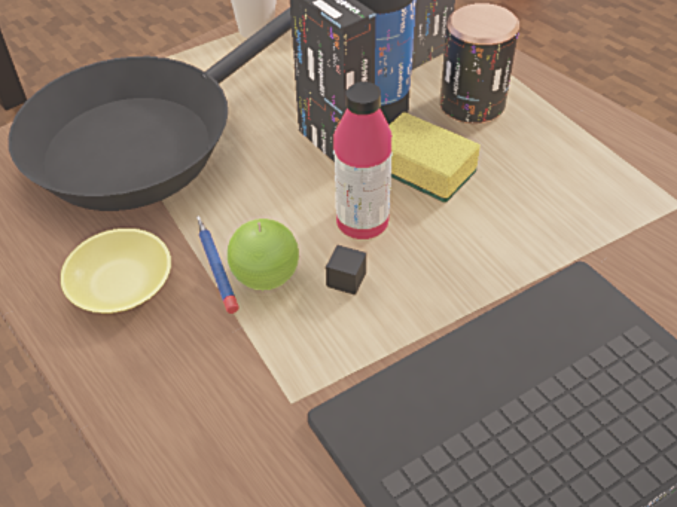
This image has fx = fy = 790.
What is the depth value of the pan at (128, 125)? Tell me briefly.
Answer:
Close to 89.9 centimeters.
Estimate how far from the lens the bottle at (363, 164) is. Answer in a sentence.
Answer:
That's 70.4 centimeters.
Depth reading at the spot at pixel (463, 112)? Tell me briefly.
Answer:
About 87.9 centimeters from the camera.
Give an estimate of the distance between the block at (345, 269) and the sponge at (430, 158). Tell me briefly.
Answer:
16.4 centimeters or so.
